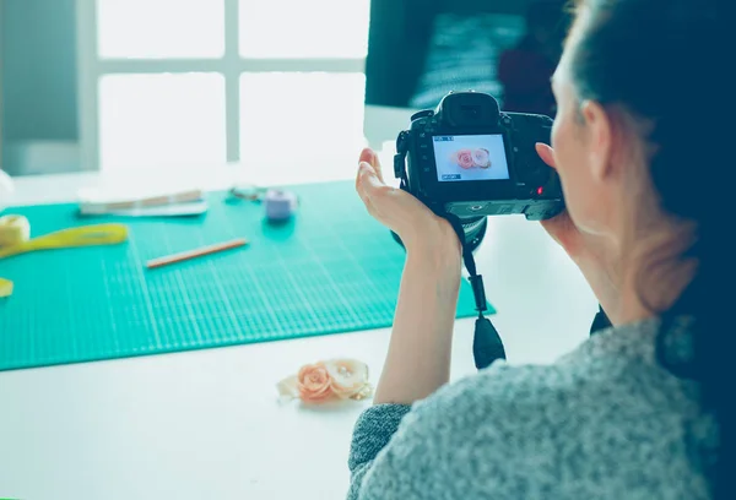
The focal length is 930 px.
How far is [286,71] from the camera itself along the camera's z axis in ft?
9.46

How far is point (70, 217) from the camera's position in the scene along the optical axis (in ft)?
4.92

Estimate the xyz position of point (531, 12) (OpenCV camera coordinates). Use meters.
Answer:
(0.27, -0.39, 1.53)

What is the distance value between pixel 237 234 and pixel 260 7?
66.0 inches

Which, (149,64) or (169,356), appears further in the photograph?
(149,64)

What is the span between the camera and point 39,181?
170 centimetres

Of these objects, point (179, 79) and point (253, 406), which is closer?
point (253, 406)

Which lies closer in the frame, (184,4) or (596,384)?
(596,384)

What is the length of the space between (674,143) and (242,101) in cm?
255

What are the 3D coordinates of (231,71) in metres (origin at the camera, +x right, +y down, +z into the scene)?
(-0.41, -0.53, 2.78)

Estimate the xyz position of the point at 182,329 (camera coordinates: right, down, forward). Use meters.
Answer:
(-0.23, 0.10, 1.16)

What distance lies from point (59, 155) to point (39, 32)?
1.09ft

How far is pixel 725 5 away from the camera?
520 millimetres

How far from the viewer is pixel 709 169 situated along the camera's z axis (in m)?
0.54

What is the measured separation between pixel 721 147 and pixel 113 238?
3.45 ft

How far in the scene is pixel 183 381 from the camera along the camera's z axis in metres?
1.05

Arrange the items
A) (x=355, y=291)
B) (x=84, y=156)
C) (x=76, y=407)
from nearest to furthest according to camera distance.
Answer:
1. (x=76, y=407)
2. (x=355, y=291)
3. (x=84, y=156)

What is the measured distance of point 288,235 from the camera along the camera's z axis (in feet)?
4.81

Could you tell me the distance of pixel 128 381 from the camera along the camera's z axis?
3.42 ft

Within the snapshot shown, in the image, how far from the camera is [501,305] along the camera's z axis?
1281 mm

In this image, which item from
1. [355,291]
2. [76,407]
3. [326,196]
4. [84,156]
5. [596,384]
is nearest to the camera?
[596,384]

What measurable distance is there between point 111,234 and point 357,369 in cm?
53

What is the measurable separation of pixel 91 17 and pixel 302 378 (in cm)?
175
